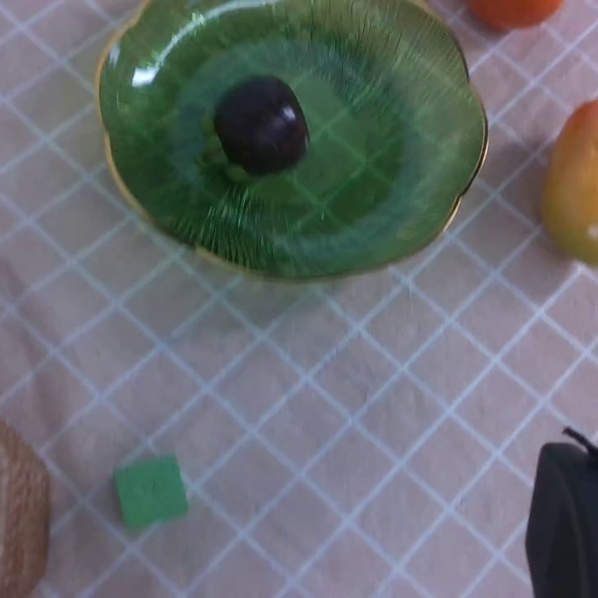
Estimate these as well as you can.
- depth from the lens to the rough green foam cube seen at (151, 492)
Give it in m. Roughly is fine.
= 0.40
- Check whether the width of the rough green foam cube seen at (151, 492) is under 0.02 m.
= No
